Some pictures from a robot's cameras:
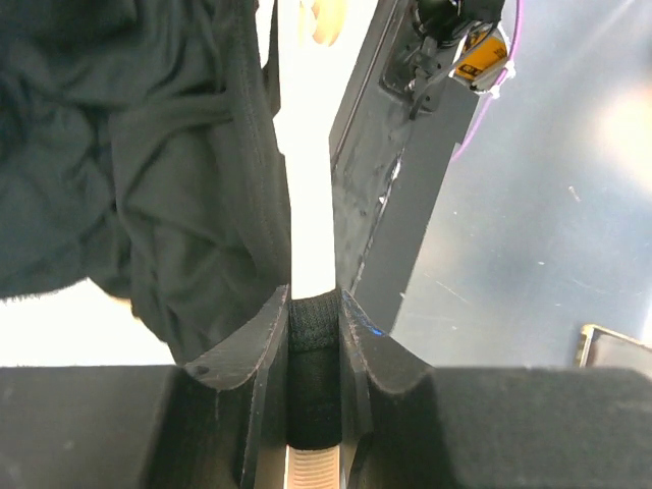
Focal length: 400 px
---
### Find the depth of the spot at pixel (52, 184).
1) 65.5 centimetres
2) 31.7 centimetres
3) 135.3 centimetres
2

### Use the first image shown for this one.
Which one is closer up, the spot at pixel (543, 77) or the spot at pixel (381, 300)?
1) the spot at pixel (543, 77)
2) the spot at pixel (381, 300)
2

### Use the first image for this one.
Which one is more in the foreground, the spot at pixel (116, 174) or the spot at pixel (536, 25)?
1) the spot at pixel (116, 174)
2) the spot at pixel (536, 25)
1

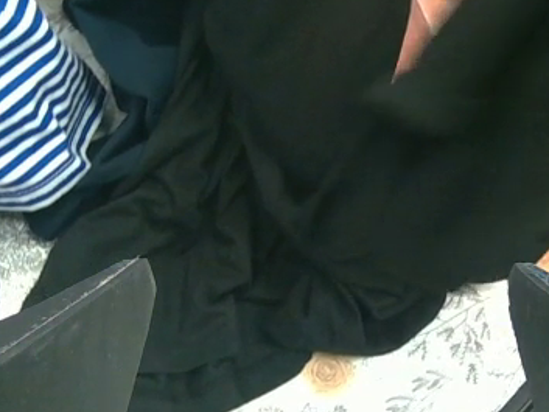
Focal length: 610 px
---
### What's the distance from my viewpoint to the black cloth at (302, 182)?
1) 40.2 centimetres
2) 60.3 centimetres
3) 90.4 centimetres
1

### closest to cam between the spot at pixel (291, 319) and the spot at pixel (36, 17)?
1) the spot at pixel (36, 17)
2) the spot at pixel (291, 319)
1

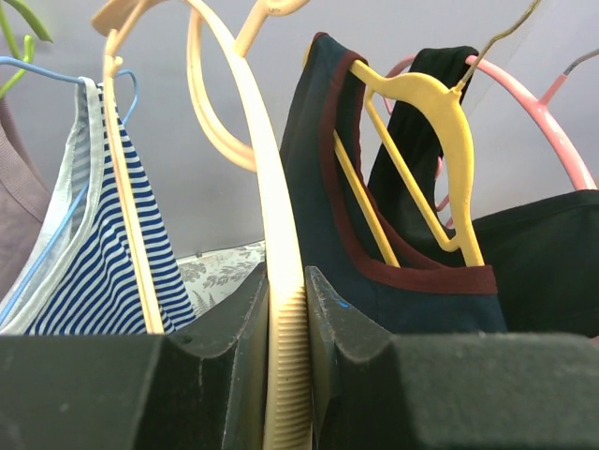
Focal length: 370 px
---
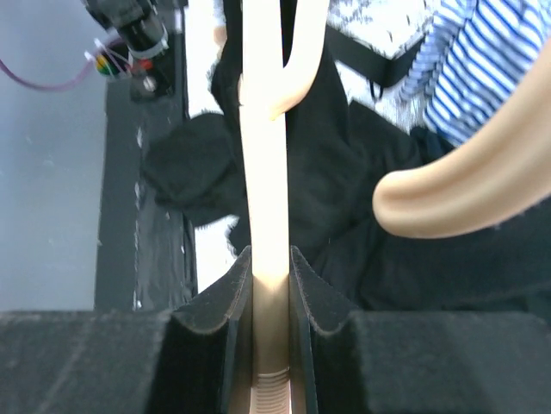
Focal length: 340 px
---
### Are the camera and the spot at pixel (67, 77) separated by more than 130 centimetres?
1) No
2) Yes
1

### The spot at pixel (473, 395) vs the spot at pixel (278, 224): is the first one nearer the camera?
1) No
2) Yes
2

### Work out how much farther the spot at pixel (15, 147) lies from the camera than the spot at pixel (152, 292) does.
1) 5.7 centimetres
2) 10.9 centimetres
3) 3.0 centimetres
2

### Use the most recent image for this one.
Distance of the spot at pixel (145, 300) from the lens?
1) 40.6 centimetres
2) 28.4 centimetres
1

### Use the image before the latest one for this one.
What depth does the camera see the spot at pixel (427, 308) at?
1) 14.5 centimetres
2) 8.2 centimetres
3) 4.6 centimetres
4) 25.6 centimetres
4

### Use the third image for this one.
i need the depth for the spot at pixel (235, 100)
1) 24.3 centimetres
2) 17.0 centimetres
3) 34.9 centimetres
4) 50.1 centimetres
4

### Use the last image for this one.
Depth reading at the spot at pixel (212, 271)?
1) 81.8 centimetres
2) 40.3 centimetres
2

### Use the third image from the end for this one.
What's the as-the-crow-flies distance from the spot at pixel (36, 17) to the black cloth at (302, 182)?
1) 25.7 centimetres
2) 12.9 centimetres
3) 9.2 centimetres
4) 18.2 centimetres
4

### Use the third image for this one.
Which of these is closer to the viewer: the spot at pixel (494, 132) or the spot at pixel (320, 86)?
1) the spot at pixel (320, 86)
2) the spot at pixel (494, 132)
1

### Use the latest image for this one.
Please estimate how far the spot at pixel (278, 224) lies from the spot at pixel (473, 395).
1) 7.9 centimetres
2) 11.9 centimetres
1

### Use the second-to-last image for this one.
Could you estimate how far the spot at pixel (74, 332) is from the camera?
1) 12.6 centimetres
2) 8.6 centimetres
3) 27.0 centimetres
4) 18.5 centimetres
3

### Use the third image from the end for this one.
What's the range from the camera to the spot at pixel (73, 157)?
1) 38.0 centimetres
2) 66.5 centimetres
1

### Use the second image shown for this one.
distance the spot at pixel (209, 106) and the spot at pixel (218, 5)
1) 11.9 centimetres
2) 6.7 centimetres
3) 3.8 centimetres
2

